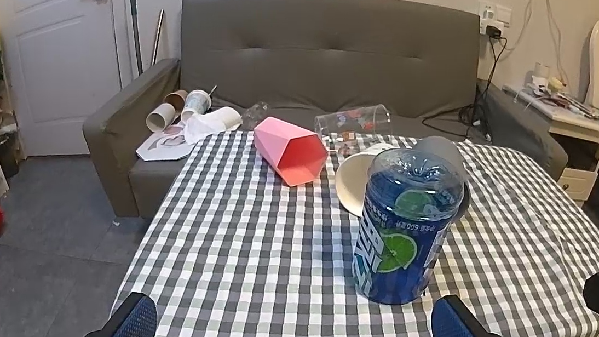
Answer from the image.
1. To nest the pink hexagonal cup onto the drink bottle @ <402, 226>, which horizontal direction must the pink hexagonal cup move as the camera sees it: right or left?
1. left 2. right
2
2. If the pink hexagonal cup stays put and the drink bottle @ <402, 226> is nudged so they touch, which way is the drink bottle @ <402, 226> nudged, right or left, as the camera sees it?
1. left 2. right
1
3. For the pink hexagonal cup and the drink bottle @ <402, 226> to be equally far from the camera by moving only the drink bottle @ <402, 226>, should the drink bottle @ <402, 226> go toward the camera or away from the camera?
1. away from the camera 2. toward the camera
1
